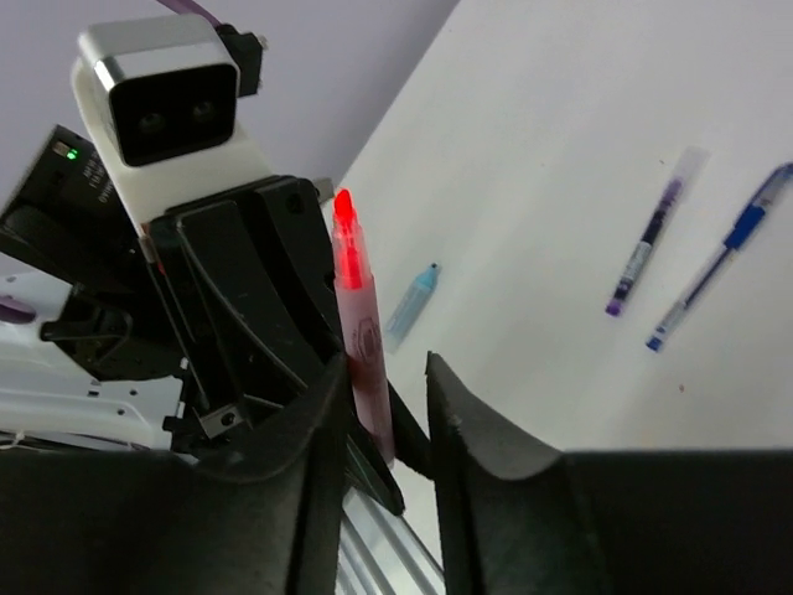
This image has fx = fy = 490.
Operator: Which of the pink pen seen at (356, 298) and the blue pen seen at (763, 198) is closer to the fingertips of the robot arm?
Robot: closer: the pink pen
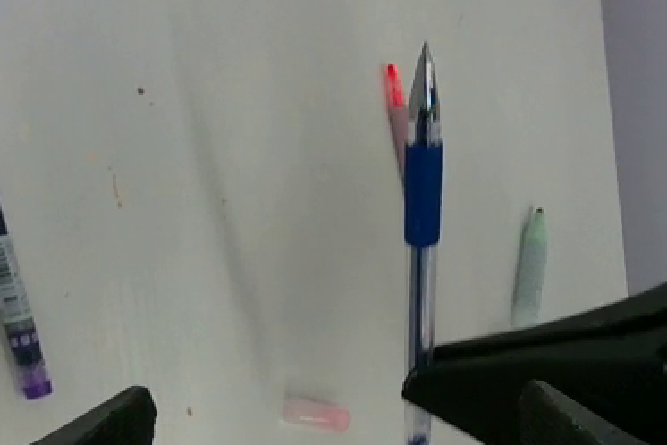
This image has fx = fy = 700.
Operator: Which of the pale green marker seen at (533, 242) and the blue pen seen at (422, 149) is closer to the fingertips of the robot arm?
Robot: closer: the blue pen
